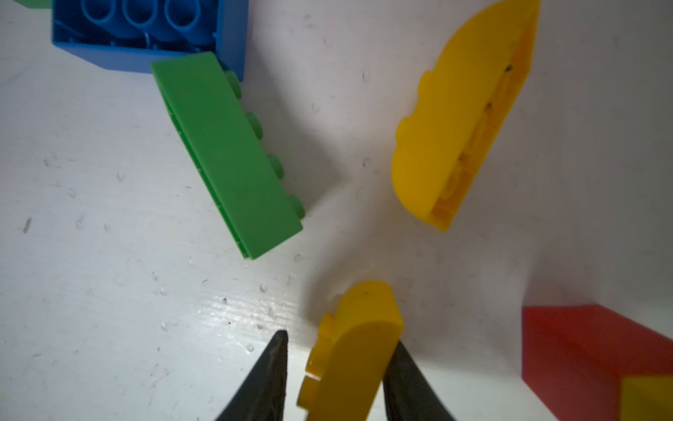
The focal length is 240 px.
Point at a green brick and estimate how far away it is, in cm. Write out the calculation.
Location: (221, 133)
Edge pixels: (182, 56), (278, 243)
Size in the image = √((278 - 182)² + (243 - 56)²) = 210 px
Physical size ≈ 6.4 cm
Distance = focal length × physical size / size in the image = 240 × 6.4 / 210 = 7.3 cm
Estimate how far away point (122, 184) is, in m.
0.110
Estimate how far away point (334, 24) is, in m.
0.098
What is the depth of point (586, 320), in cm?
9.3
